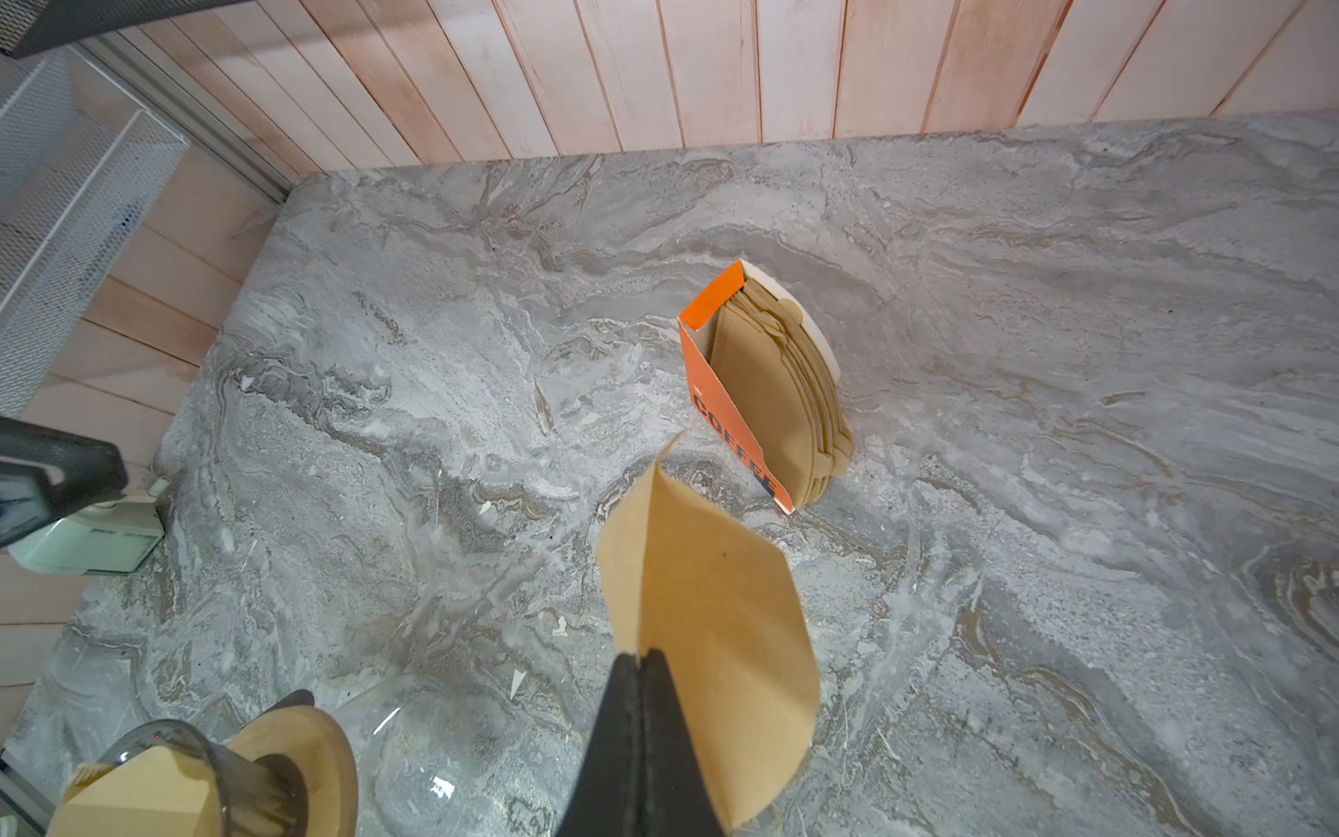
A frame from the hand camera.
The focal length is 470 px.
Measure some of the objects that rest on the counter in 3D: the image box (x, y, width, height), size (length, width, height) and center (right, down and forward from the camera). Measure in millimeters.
1. orange coffee filter box: [679, 262, 115, 252]; [125, 51, 119]; [41, -7, 315] mm

